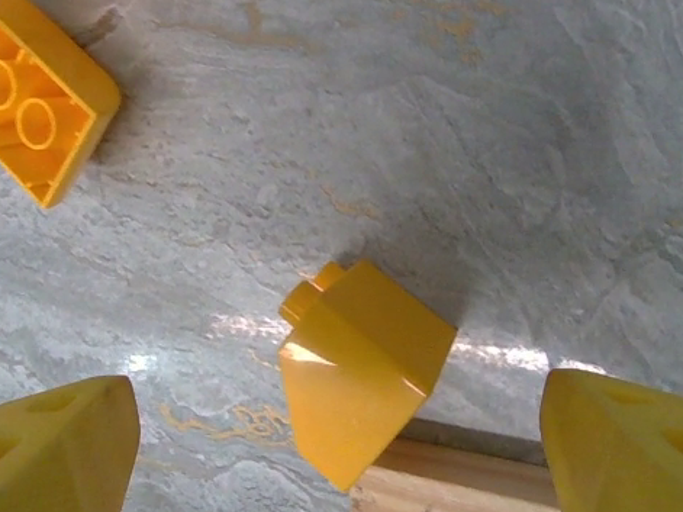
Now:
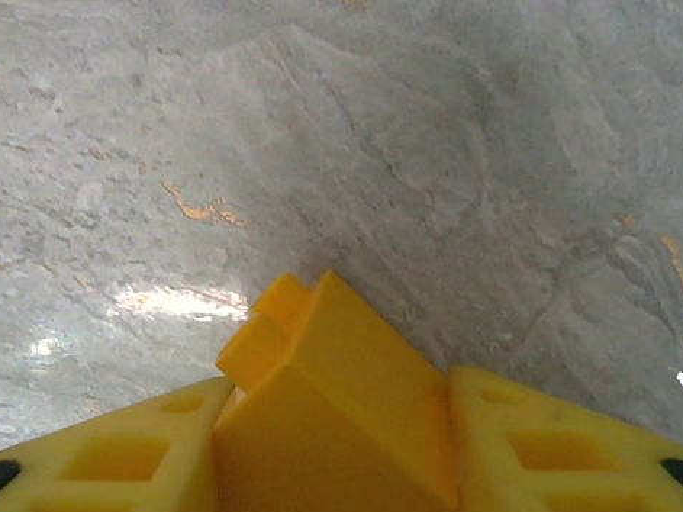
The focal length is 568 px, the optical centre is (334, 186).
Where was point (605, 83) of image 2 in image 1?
[655, 120]
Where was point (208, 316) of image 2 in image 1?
hidden
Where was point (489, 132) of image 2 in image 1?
[566, 155]
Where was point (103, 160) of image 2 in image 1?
[279, 168]
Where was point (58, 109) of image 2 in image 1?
[250, 131]
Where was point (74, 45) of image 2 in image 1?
[266, 87]
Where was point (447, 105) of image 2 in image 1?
[535, 134]
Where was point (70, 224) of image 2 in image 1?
[250, 214]
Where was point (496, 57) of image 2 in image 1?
[573, 100]
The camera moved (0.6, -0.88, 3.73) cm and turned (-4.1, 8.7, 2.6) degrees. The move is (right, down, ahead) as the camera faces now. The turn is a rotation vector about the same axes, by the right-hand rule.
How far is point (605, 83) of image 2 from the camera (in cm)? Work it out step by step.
Same point in image 1: (655, 120)
Lens distortion: small
Without the rotation = (655, 120) rotated by (4.1, -8.7, -2.6) degrees = (548, 73)
Disparity in x = 548 - 605 = -57 px
Pixels from centre = 548 - 334 = 214 px
Depth = (focal length * move right - pixels from centre * move ahead) / disparity = (568 * 0.6 - 214 * 3.73) / (-57) = (340.8 - 798.22) / (-57) = -457.42 / (-57) = 8.0 cm
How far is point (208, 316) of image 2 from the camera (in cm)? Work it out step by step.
Same point in image 1: hidden, so can't triangulate
Depth by eye ≈ 10.6 cm
